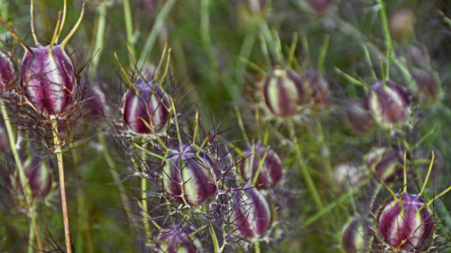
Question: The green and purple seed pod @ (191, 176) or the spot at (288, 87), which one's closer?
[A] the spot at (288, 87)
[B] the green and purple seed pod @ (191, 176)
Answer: [B] the green and purple seed pod @ (191, 176)

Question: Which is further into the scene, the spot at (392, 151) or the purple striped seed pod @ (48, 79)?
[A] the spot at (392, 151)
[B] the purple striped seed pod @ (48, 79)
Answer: [A] the spot at (392, 151)

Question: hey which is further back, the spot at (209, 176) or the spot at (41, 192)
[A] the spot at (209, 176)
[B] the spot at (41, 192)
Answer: [B] the spot at (41, 192)

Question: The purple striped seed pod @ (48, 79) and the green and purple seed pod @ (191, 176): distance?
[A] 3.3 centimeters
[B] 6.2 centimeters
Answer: [B] 6.2 centimeters

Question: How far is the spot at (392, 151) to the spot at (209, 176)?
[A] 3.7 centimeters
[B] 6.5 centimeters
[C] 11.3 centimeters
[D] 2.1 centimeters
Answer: [C] 11.3 centimeters

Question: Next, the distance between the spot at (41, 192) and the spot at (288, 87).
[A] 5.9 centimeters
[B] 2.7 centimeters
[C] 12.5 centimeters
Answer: [C] 12.5 centimeters

